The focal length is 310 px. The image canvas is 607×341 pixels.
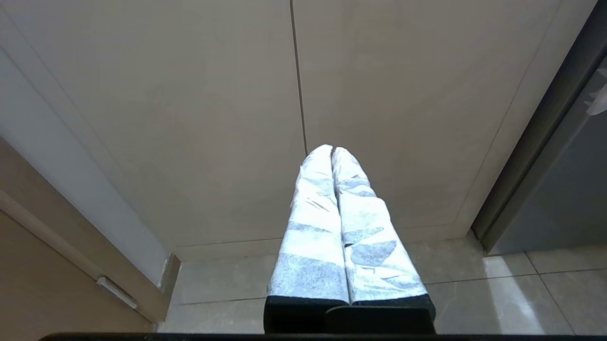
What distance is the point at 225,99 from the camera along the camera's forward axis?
587 millimetres

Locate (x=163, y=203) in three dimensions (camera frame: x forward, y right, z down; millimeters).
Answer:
(778, -352, 71)

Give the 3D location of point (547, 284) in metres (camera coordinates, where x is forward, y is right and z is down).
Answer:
(0.897, 0.725, 0.323)

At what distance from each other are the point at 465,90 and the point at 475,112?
0.07 m

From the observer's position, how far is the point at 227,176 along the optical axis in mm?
733

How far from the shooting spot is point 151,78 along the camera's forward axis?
0.54 meters

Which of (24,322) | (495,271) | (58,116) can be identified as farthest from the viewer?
(495,271)

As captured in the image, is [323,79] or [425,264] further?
[425,264]

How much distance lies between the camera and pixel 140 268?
0.77 metres

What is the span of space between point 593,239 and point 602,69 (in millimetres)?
662

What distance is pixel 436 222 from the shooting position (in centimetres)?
94.7

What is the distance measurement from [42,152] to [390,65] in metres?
0.63

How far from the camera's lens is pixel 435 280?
92.4 cm

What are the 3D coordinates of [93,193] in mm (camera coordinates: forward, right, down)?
(636, -434, 38)

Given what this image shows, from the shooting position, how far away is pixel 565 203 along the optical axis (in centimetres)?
77.5

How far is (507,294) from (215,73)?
3.221ft

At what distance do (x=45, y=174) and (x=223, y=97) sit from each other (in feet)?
1.08

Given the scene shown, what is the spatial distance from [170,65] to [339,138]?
35.8cm

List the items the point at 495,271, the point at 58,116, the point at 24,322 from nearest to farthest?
the point at 24,322 < the point at 58,116 < the point at 495,271

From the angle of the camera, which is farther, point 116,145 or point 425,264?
point 425,264

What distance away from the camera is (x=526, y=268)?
3.044 ft

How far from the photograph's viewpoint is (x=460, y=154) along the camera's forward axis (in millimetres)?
737
